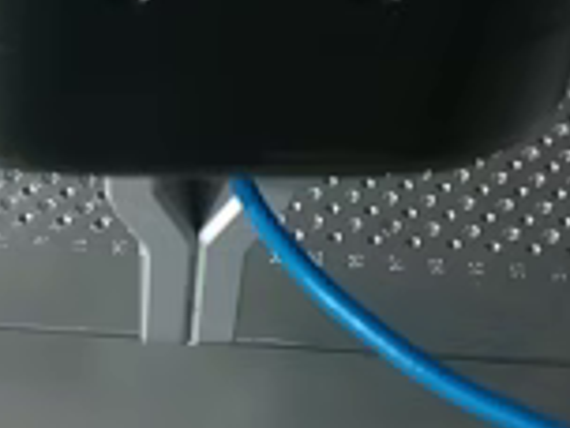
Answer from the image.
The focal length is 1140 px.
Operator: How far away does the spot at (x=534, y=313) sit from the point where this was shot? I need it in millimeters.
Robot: About 578 mm
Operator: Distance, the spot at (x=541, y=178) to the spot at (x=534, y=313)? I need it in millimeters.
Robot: About 96 mm
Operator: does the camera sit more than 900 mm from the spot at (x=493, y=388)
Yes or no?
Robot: No
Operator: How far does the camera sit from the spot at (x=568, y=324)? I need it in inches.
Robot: About 22.7 in
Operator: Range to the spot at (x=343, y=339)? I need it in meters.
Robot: About 0.550 m
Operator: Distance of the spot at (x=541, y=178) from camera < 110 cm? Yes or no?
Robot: Yes
